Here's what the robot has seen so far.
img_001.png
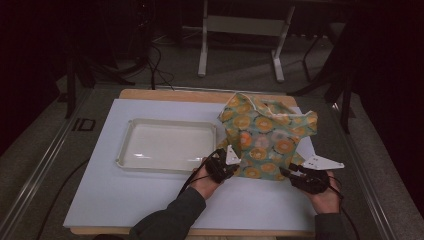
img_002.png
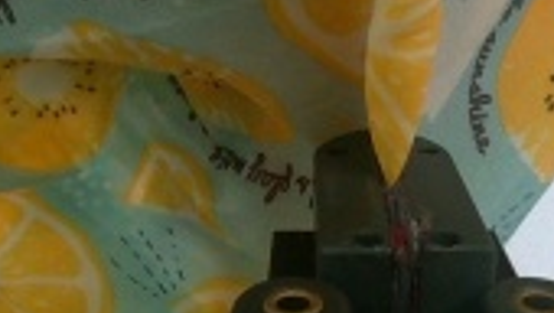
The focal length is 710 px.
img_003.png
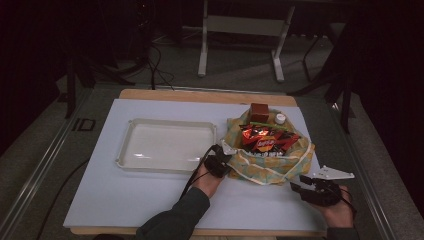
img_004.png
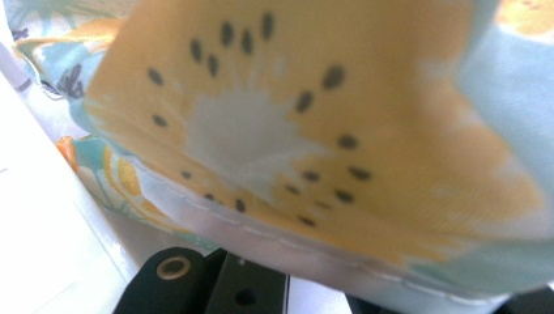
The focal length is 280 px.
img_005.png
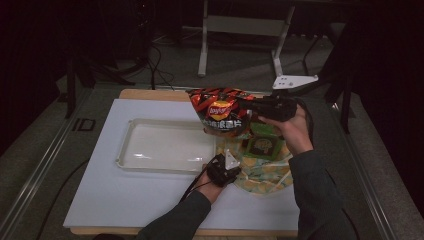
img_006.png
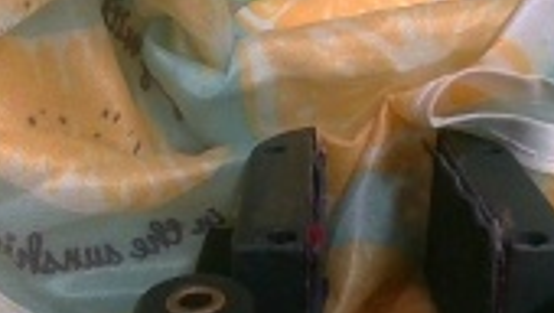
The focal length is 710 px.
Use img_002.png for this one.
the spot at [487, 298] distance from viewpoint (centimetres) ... 7.1
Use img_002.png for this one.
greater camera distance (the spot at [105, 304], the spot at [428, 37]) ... spot at [105, 304]
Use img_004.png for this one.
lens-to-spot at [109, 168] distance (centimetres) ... 8.7
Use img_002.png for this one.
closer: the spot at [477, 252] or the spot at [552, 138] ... spot at [477, 252]
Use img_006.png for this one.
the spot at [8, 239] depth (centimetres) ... 9.1
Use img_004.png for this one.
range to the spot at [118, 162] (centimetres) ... 8.6
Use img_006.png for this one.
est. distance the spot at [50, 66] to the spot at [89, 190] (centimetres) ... 1.6
